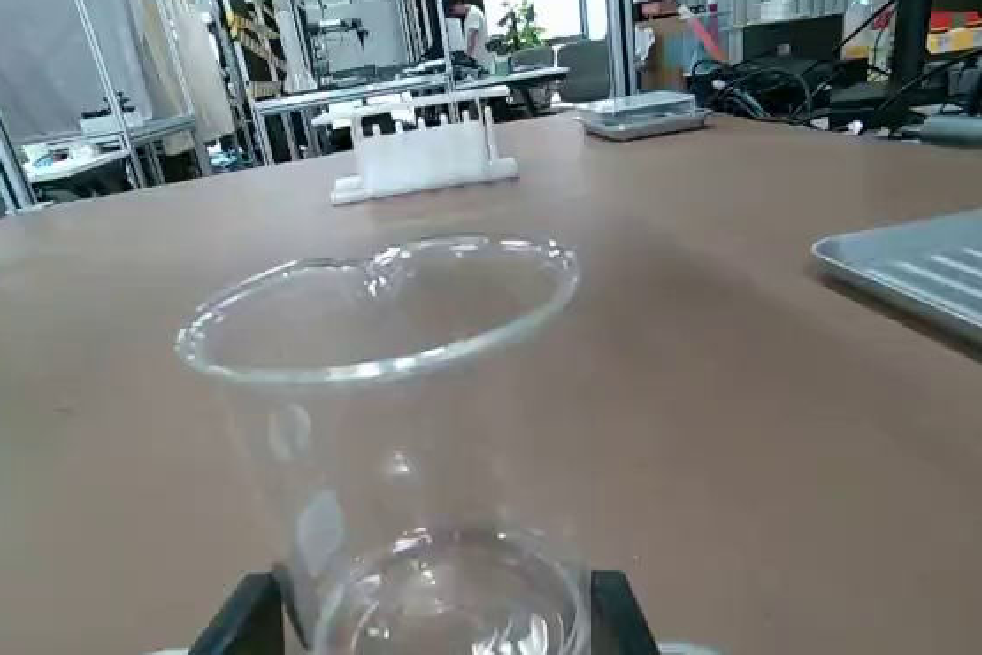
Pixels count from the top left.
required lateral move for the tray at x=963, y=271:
right
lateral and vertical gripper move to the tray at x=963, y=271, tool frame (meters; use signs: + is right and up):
(0.249, 0.070)
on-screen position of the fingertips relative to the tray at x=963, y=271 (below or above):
below
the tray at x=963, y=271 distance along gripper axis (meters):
0.194
